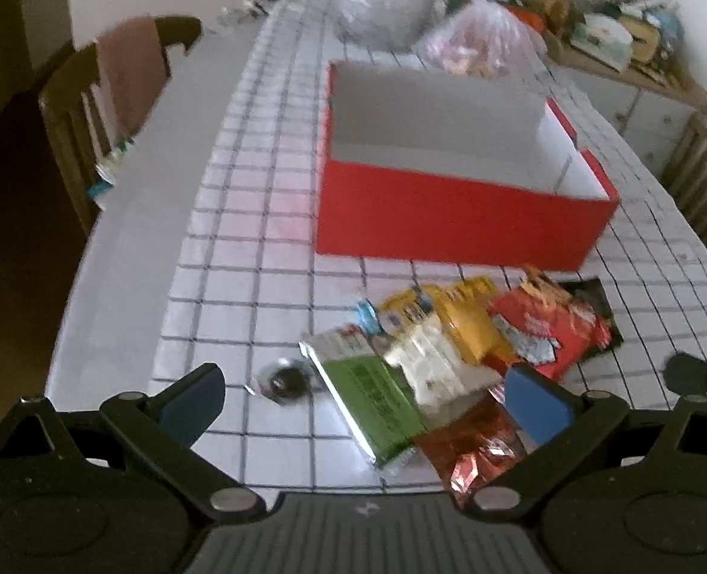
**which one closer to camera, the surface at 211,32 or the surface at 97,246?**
surface at 97,246

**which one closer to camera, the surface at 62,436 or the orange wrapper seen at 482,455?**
surface at 62,436

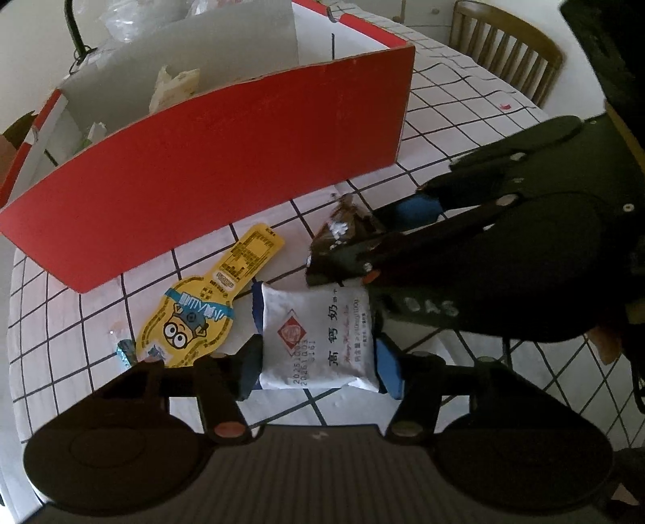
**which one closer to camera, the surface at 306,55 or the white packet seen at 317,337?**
white packet seen at 317,337

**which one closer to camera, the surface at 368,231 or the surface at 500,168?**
surface at 500,168

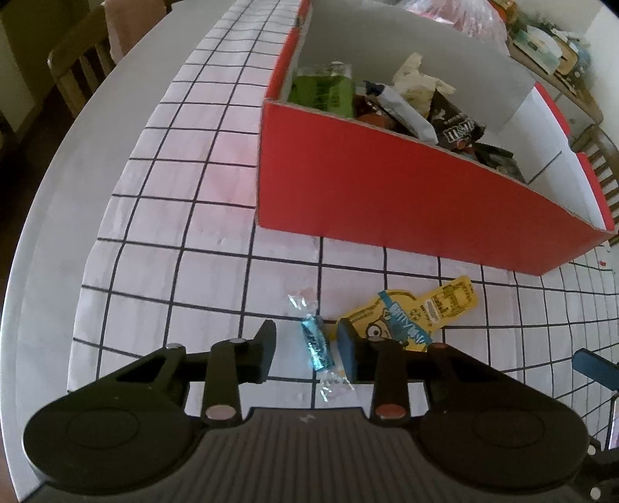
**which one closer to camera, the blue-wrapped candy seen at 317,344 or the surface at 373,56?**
blue-wrapped candy seen at 317,344

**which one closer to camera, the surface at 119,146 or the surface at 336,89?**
surface at 336,89

